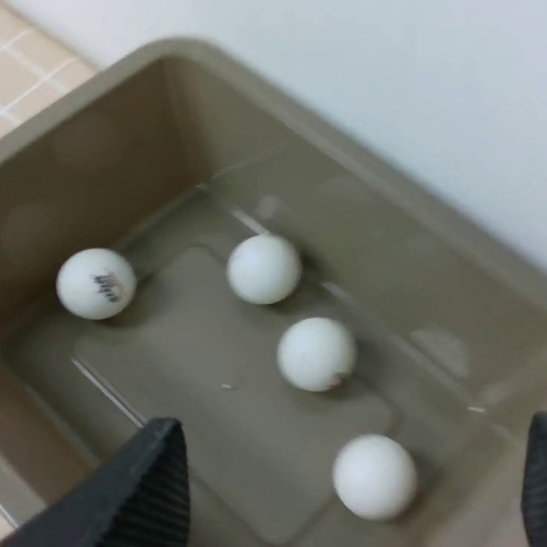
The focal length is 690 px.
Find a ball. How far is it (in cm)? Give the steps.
Pixel: (94, 279)
Opposite edges: (56, 284), (135, 284)
Size in pixels = 135 - 56 = 79 px
Actual size: about 4.2 cm
Depth = focal length * actual size / size in pixels = 690 * 4.2 / 79 = 36.7 cm
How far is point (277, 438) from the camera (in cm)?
37.4
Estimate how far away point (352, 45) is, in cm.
31.5
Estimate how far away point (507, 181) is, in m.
0.31
